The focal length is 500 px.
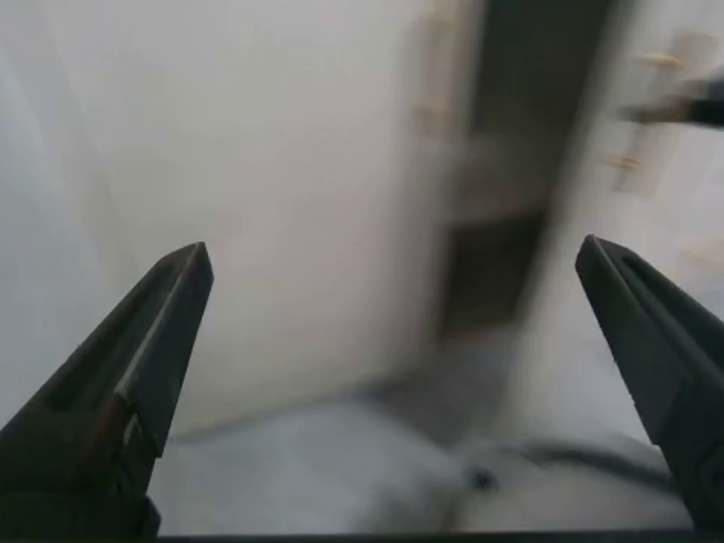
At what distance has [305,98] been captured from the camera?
20.24 inches

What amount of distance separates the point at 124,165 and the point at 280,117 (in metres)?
0.16

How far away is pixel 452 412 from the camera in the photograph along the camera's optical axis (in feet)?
3.01

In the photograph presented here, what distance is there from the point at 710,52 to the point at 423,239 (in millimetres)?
450

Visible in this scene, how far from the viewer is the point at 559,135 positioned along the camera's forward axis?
67.0 cm

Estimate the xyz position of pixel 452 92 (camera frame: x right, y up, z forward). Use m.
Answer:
(0.101, 0.201, 0.564)

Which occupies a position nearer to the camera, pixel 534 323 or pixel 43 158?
pixel 43 158

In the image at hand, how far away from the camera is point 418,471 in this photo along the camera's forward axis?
0.83 m

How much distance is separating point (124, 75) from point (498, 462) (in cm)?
78.8

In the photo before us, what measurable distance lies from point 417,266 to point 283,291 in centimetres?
20.2

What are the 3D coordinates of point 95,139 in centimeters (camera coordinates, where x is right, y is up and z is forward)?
(-25.0, 12.3, 46.5)

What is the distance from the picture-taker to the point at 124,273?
57.3 cm

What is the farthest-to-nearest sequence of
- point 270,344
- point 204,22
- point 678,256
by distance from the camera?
point 678,256 > point 270,344 > point 204,22

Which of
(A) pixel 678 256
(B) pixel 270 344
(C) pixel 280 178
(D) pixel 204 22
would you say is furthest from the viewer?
(A) pixel 678 256

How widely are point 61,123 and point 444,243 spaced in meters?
0.50

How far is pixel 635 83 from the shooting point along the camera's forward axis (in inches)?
25.57

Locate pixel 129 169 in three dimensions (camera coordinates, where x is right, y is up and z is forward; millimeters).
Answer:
(-232, 102, 494)

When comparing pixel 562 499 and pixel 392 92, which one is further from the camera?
pixel 562 499

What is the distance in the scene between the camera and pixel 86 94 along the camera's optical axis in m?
0.44

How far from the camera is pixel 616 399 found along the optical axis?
95.4cm

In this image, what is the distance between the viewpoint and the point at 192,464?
0.82 metres

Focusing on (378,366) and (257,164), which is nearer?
(257,164)

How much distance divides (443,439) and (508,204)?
0.43 m
